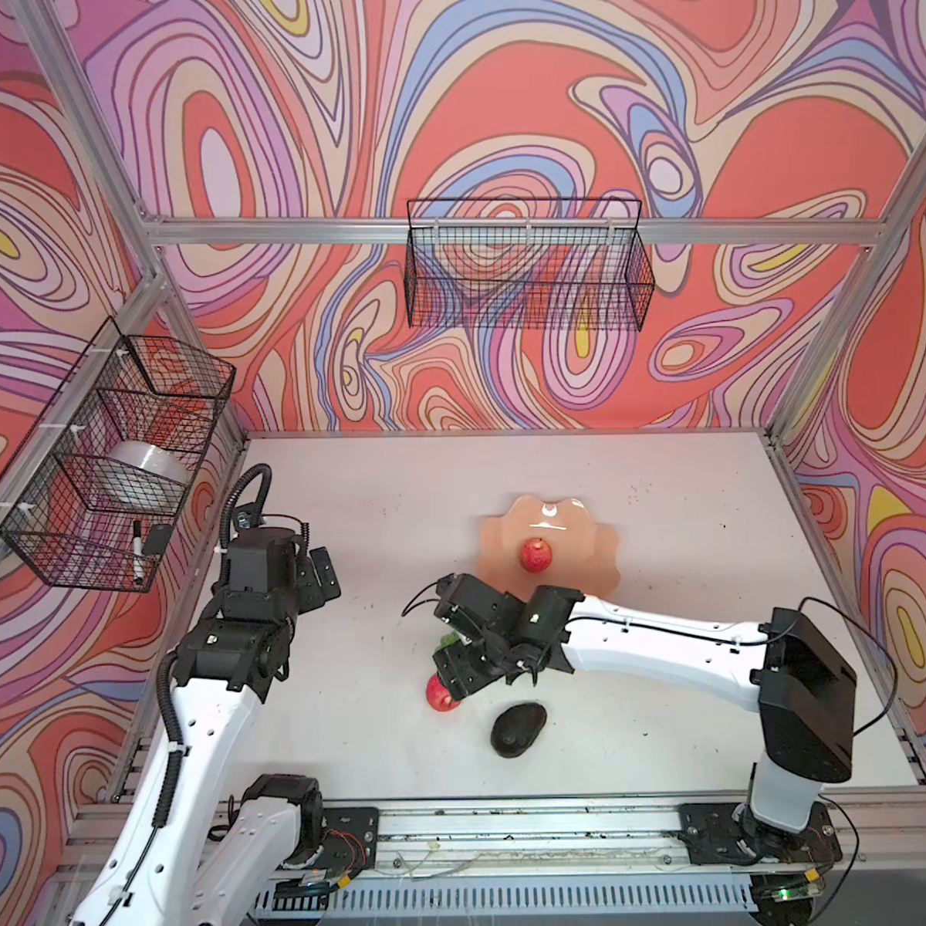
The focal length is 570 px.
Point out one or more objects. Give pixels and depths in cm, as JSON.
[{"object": "silver tape roll", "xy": [145, 464], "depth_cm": 75.1}]
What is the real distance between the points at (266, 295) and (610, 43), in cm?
67.1
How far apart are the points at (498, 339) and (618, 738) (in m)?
0.738
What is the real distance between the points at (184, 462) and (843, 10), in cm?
105.0
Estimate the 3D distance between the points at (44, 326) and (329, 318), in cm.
44.8
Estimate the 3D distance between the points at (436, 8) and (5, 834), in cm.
113.6
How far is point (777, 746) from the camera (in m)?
0.474
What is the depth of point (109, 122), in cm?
80.3
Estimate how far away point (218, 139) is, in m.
0.833
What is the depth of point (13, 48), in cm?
69.5
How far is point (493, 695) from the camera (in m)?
0.873
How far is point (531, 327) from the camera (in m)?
1.108
